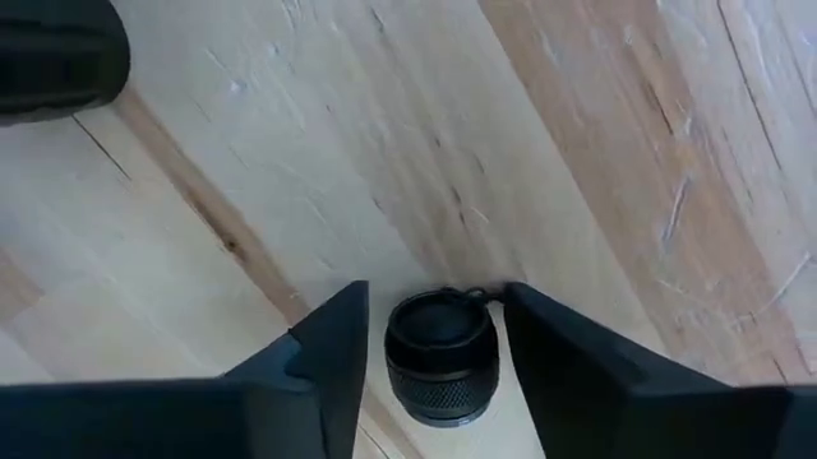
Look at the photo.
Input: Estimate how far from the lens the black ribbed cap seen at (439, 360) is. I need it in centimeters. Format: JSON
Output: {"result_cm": 10.5}
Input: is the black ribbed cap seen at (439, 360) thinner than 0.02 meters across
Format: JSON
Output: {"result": false}
